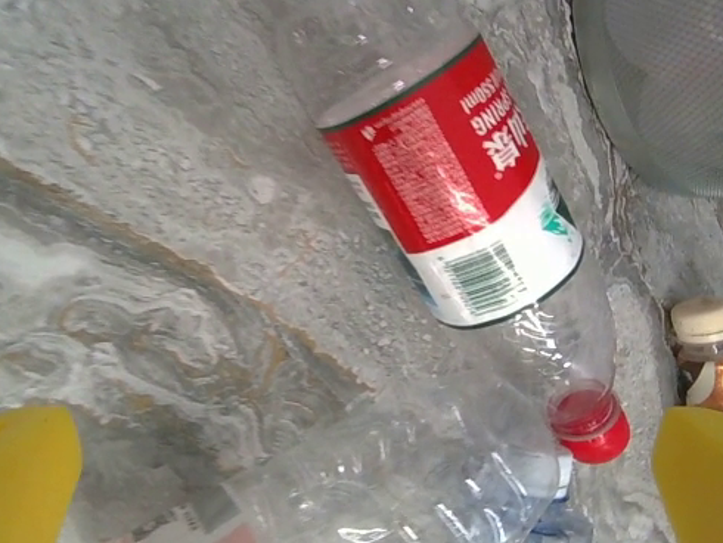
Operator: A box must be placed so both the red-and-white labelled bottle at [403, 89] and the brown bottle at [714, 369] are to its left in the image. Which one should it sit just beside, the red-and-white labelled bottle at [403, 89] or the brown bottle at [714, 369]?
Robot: the brown bottle
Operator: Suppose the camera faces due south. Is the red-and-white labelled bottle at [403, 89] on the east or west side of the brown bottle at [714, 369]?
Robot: east
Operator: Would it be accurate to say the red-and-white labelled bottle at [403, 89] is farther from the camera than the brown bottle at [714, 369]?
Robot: no
